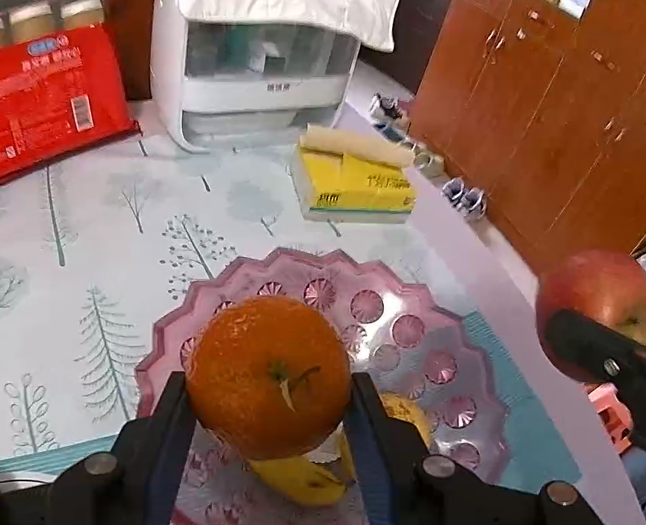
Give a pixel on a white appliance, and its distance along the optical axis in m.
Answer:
[266,42], 0.466 m

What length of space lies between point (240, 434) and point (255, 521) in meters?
0.194

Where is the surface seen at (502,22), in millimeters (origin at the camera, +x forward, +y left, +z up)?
(1626, -864, 1095)

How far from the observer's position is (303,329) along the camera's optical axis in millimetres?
105

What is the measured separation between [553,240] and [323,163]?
1.583 meters

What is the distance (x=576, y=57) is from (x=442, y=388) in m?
1.694

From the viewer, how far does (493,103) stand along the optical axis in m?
1.818

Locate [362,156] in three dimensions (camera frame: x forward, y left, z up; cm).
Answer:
(49.7, -4.9, 12.5)

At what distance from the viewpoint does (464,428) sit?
315 millimetres

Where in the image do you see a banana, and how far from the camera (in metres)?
[300, 478], 0.267 metres

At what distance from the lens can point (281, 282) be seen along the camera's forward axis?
0.357m

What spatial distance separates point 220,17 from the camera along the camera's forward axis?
0.377 metres

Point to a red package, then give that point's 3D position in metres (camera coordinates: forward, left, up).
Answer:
(15, 125), at (0.380, 0.347, 0.164)

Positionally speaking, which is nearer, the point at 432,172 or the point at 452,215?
the point at 452,215

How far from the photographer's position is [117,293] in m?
0.364

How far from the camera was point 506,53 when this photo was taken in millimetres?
1667

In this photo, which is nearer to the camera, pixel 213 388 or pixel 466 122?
pixel 213 388

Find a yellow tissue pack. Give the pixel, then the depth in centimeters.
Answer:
[353,188], 48.4 centimeters

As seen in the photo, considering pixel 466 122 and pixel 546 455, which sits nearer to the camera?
pixel 546 455

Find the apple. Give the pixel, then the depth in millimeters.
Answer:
(596,297), 150 millimeters

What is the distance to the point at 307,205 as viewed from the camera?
0.492 meters

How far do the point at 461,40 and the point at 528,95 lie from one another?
18.71 inches
